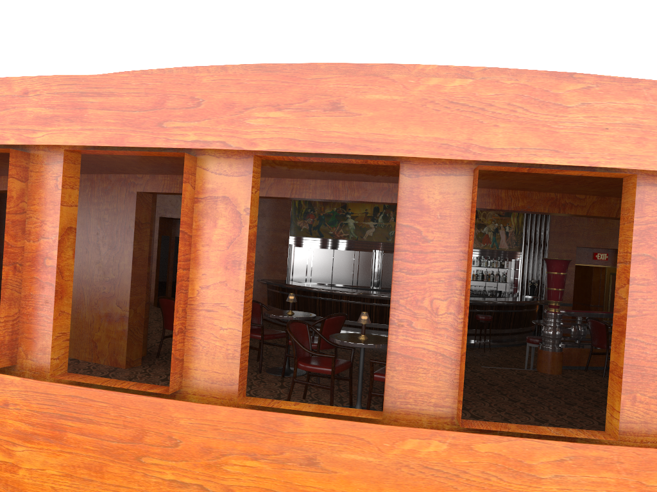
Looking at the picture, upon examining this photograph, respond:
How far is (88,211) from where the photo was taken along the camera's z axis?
6.87 metres

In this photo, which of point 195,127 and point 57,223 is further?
point 57,223

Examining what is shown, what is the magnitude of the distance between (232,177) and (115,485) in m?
1.98

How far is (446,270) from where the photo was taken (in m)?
3.28

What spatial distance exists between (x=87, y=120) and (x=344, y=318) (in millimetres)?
3902

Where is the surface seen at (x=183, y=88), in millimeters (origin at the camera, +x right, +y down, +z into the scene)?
(-840, -960, 3303)

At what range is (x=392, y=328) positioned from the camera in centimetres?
331

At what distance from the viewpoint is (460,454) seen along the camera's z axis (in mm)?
3059

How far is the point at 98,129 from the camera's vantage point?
3437 mm

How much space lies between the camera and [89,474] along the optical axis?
3433 mm

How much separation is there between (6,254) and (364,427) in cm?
256

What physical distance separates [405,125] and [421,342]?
1235 mm

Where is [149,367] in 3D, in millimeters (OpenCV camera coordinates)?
(-2112, 1344, 6725)

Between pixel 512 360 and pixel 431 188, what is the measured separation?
8814mm

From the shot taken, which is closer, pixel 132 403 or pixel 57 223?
pixel 132 403

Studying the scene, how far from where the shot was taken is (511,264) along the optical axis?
15.6 metres

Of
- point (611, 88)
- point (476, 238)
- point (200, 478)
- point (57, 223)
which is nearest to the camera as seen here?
point (611, 88)

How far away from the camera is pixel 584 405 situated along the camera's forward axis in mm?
6320

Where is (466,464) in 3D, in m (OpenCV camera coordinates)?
(0.74, 1.13, 3.06)

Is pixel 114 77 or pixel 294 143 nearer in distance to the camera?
pixel 294 143

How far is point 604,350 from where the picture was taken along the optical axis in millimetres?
8584

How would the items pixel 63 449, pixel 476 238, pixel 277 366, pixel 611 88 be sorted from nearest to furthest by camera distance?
pixel 611 88 < pixel 63 449 < pixel 277 366 < pixel 476 238

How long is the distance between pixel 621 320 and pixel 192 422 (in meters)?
2.46
